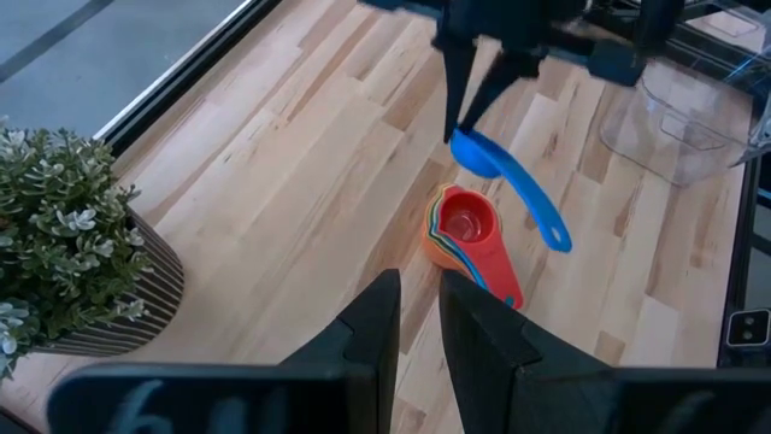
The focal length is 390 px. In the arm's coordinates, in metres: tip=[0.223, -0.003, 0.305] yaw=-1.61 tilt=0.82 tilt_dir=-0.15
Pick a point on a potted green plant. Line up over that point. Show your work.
Potted green plant: at (92, 285)
Spot straight below the gripper: (363, 380)
Gap right in the picture ≈ -0.187 m
Gap up in the picture ≈ 0.044 m
Picture right, in the arm's axes = (cos(yaw), sin(yaw)) = (cos(-1.61), sin(-1.61)) = (-0.039, -0.999)
Picture up, in the arm's axes = (-sin(yaw), cos(yaw)) = (0.999, -0.039)
Move = gap right * picture right + gap up * picture up = -0.187 * (-0.039, -0.999) + 0.044 * (0.999, -0.039) = (0.051, 0.185) m
Goal = tip + move = (0.223, -0.003) + (0.051, 0.185) = (0.274, 0.182) m
Distance to move = sqrt(0.051^2 + 0.185^2) = 0.192 m
Lined up before the move (within 0.02 m)? 0.192 >= 0.02, so no
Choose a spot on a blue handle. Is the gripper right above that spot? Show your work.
Blue handle: at (547, 217)
Spot straight below the gripper: (363, 380)
Gap right in the picture ≈ 0.105 m
Gap up in the picture ≈ 0.081 m
Picture right, in the arm's axes = (cos(yaw), sin(yaw)) = (cos(-1.61), sin(-1.61)) = (-0.039, -0.999)
Picture up, in the arm's axes = (-sin(yaw), cos(yaw)) = (0.999, -0.039)
Move = gap right * picture right + gap up * picture up = 0.105 * (-0.039, -0.999) + 0.081 * (0.999, -0.039) = (0.077, -0.108) m
Goal = tip + move = (0.223, -0.003) + (0.077, -0.108) = (0.300, -0.111) m
Distance to move = sqrt(0.077^2 + (-0.108)^2) = 0.133 m
Lined up (within 0.02 m)? 0.133 >= 0.02, so no
